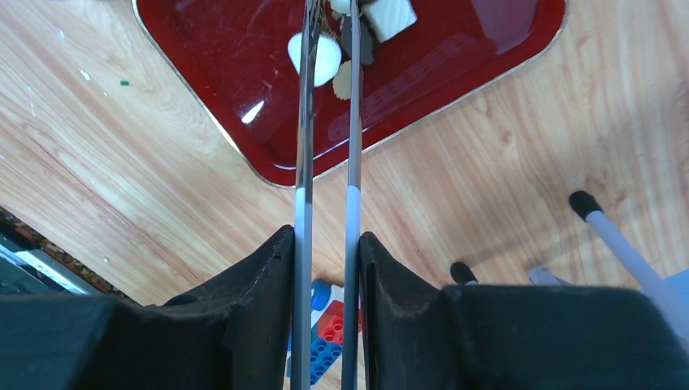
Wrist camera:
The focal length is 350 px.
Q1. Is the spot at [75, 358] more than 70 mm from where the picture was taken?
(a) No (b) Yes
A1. (a)

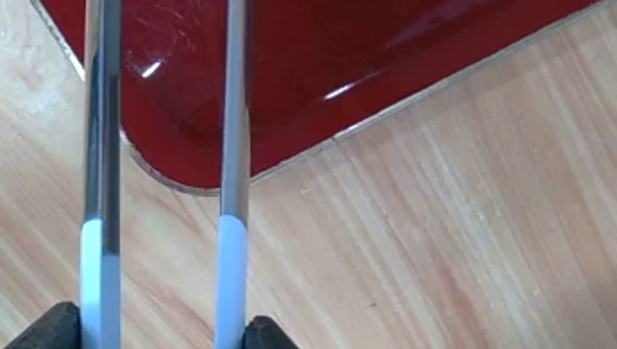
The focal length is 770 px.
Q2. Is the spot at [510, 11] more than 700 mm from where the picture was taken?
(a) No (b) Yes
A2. (a)

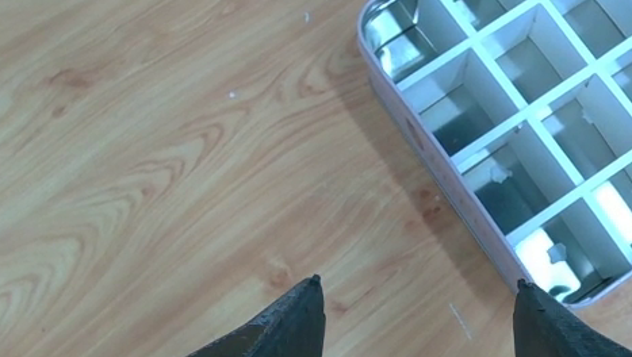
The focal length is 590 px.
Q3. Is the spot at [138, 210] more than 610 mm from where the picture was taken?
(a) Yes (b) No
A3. (b)

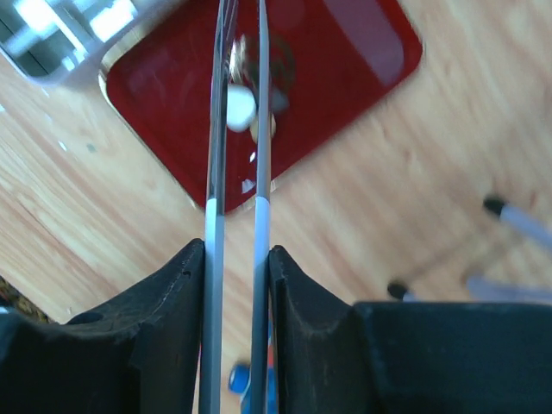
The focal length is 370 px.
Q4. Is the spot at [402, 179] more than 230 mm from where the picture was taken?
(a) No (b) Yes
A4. (b)

